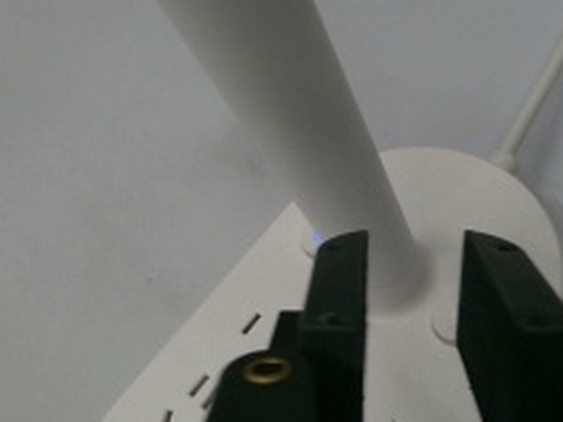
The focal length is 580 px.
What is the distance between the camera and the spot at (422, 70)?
25.2 cm

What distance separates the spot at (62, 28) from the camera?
39.8 cm

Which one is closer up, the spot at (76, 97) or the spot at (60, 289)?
The spot at (60, 289)

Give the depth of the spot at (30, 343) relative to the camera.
26.1 cm

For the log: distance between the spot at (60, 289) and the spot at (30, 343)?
2.5 cm

